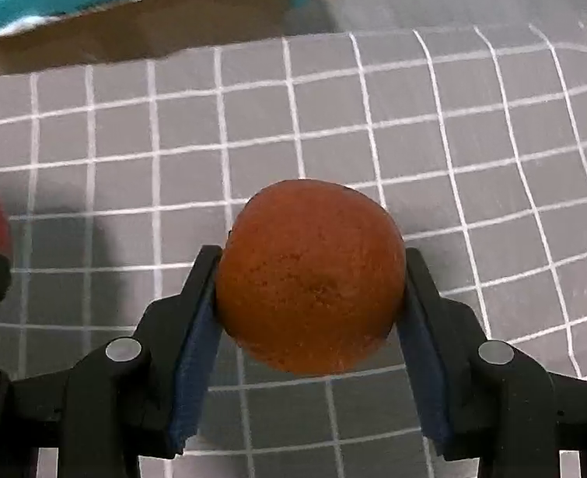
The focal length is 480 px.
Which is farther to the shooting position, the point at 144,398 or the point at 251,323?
the point at 251,323

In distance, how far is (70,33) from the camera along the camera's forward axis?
408mm

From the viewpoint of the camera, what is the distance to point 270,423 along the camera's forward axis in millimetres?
217

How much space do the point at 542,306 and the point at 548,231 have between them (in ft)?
0.13

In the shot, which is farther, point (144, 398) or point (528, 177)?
point (528, 177)

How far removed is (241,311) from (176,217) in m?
0.17

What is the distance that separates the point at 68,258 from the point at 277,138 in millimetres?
136

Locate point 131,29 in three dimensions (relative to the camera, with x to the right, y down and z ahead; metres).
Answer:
(-0.165, -0.202, 0.426)

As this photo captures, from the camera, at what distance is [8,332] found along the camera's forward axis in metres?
0.23

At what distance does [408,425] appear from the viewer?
211 mm

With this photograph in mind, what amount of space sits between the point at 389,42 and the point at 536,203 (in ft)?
0.41

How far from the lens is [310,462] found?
0.684 ft

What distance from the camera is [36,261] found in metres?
0.25

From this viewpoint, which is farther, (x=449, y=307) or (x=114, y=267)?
(x=114, y=267)

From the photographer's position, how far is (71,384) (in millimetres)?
70

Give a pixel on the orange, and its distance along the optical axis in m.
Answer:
(314, 276), 0.092 m

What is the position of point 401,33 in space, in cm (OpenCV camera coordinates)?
(6.4, -12.0, 26.0)

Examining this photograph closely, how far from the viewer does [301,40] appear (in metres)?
0.26

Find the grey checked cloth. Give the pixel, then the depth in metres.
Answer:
(525, 184), 0.241 metres
